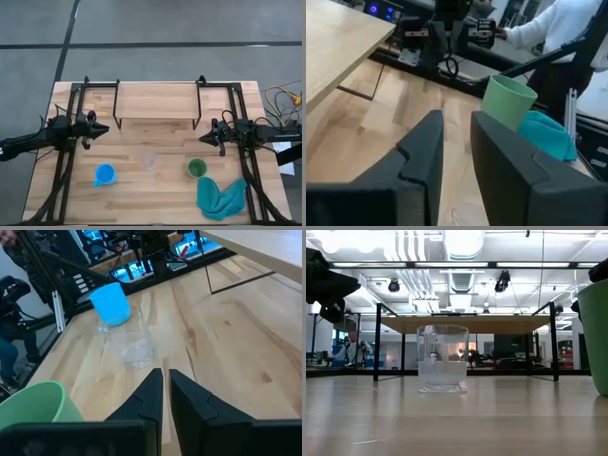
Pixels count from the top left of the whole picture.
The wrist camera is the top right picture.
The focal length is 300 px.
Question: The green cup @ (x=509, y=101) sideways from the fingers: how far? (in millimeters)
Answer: 125 mm to the right

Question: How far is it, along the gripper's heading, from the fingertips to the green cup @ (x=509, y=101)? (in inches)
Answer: about 14.4 in

